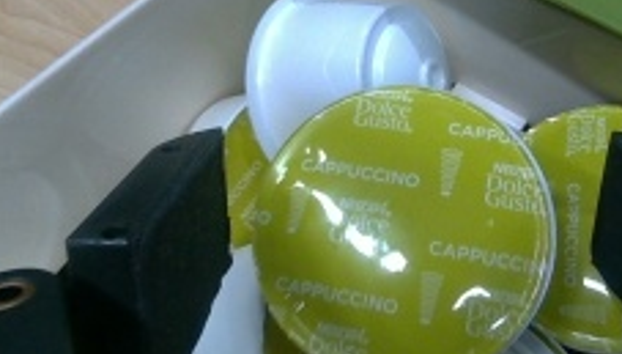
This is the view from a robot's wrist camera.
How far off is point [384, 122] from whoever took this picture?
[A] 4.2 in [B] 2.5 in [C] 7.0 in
A
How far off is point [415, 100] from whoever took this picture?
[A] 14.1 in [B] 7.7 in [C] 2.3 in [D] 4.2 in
D
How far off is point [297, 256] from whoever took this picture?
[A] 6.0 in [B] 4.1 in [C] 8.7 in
B
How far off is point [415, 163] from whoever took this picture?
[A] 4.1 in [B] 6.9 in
A
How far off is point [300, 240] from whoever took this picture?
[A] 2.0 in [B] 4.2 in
B
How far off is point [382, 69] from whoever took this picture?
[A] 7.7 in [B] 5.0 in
B
